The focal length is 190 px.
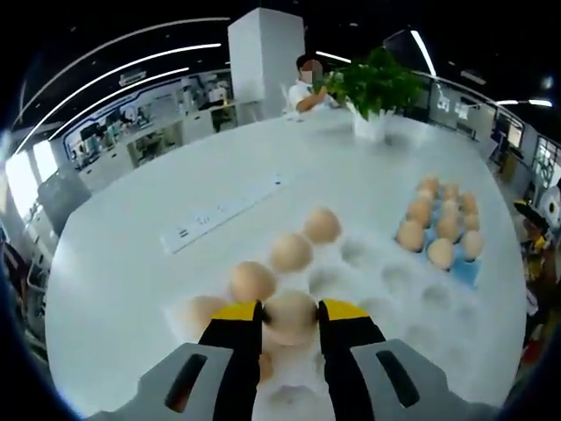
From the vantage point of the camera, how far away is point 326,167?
0.41m

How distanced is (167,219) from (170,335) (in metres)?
0.22

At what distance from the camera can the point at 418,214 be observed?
0.684 feet

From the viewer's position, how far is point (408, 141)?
62.0 centimetres

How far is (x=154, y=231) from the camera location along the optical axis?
0.902ft

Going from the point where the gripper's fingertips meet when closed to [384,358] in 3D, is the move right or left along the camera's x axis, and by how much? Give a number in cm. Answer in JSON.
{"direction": "right", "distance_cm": 4.0}

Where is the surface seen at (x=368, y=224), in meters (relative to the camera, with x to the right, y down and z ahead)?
(0.125, 0.016, 0.263)

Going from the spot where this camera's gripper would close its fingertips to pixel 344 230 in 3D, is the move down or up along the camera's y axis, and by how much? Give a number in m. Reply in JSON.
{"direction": "up", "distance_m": 0.032}

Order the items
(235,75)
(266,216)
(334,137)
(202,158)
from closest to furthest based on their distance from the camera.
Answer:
1. (266,216)
2. (202,158)
3. (334,137)
4. (235,75)

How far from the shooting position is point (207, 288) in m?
0.20

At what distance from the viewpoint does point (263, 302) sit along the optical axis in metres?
0.15

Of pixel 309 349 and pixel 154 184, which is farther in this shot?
pixel 154 184

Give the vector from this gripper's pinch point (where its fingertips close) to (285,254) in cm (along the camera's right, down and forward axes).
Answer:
(0.2, -1.2, 5.1)

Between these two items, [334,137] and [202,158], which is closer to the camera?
[202,158]

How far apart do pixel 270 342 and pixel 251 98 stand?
3.52m

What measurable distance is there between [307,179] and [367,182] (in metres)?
0.13

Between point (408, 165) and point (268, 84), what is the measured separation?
2.96m

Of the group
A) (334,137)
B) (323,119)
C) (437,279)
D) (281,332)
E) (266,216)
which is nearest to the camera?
(281,332)

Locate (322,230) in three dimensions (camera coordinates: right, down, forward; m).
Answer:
(0.039, 0.017, 0.200)

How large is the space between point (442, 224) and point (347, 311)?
0.20m

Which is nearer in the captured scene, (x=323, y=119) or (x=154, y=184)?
(x=154, y=184)

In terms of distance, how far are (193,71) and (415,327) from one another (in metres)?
6.54

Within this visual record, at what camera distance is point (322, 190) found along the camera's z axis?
34.1 cm

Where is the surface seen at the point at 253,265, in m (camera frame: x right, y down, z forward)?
(-0.029, 0.045, 0.159)

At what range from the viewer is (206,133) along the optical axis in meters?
2.19

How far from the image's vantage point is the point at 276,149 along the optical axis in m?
0.53

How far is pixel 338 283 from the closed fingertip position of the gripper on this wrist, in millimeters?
65
